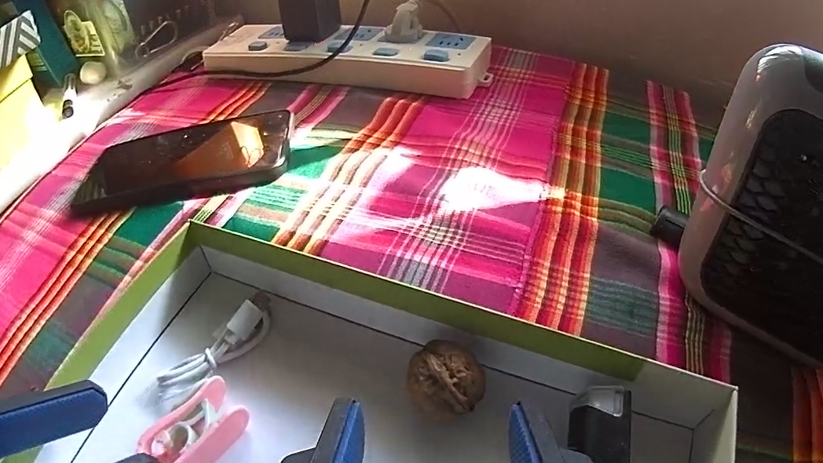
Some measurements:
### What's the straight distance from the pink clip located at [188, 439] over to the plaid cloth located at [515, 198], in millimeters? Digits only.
201

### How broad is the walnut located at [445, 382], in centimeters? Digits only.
2.7

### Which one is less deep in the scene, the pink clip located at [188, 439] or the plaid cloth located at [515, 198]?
pink clip

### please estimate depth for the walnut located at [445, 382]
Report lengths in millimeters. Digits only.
162

